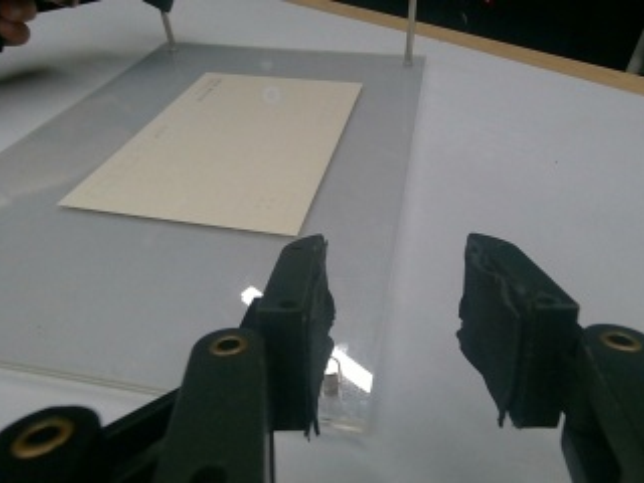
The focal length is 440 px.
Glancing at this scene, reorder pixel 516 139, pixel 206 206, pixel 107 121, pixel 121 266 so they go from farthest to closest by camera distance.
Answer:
pixel 107 121
pixel 516 139
pixel 206 206
pixel 121 266

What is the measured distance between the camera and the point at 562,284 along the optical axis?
0.611 ft

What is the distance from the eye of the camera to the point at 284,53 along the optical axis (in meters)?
0.410

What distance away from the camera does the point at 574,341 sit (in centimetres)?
6.9

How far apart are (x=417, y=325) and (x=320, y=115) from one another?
188 millimetres

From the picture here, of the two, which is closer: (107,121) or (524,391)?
(524,391)

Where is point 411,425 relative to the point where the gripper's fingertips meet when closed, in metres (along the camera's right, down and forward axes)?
(0.012, 0.056, 0.035)

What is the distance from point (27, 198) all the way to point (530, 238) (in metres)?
0.272

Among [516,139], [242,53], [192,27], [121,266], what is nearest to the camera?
[121,266]

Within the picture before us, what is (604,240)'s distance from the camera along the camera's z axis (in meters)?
0.207

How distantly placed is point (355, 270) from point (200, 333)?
71mm

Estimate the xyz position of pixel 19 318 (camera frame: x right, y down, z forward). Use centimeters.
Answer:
(-12.5, 3.2, 19.1)

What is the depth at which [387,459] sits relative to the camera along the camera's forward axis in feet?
0.454

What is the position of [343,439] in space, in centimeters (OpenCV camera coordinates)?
(0.7, 6.6, 14.4)

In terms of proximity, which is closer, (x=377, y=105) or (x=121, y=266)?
(x=121, y=266)

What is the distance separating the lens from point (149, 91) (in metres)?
0.353

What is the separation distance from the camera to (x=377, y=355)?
16.7cm

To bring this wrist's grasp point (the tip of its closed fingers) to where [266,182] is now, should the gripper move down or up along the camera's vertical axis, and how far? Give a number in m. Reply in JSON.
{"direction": "up", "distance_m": 0.041}

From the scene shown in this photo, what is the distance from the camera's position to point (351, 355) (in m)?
0.168

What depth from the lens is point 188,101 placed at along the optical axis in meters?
0.336

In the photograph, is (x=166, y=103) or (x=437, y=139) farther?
(x=166, y=103)

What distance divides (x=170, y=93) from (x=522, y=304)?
339 mm

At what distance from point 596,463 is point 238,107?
1.027 feet

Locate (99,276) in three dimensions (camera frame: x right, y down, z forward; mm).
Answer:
(-101, 16, 207)

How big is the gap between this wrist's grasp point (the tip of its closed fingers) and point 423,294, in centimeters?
8.2

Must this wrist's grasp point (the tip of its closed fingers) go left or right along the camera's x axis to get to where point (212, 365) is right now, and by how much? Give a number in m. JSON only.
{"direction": "left", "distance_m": 0.034}

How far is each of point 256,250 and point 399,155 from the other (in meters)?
0.114
